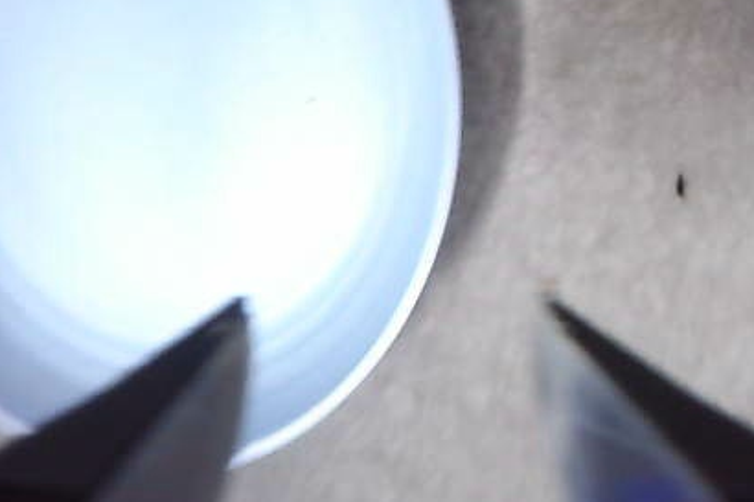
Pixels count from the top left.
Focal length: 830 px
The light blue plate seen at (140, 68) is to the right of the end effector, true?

no

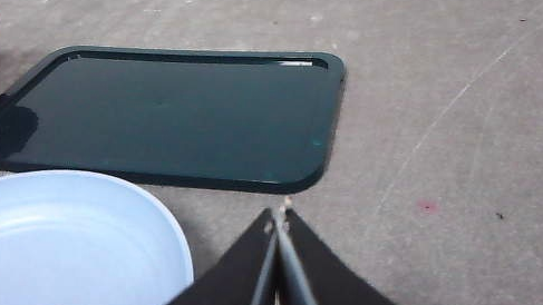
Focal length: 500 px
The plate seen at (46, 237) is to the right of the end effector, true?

no

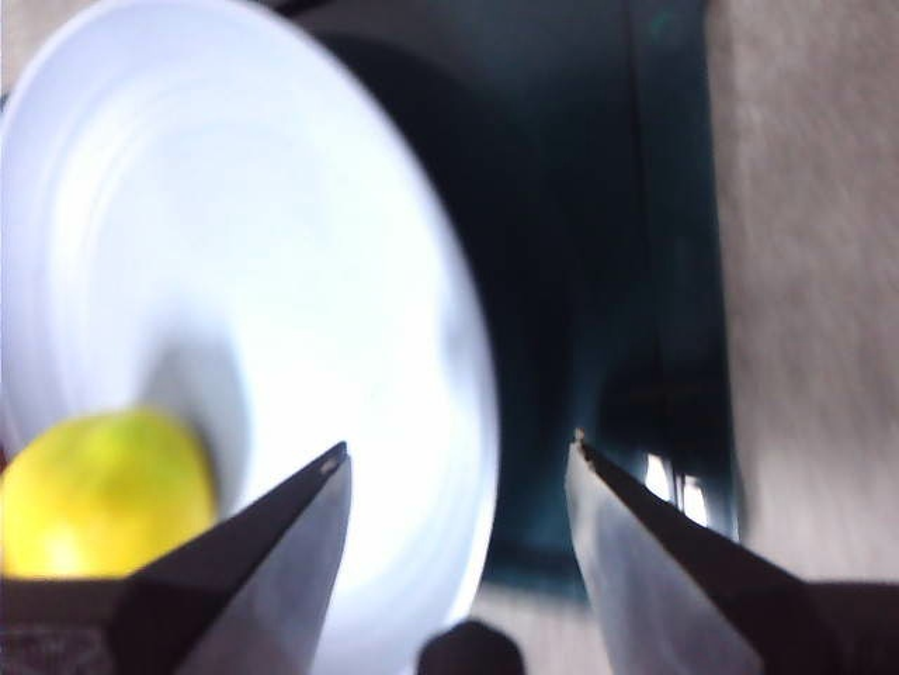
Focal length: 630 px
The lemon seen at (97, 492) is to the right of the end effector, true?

no

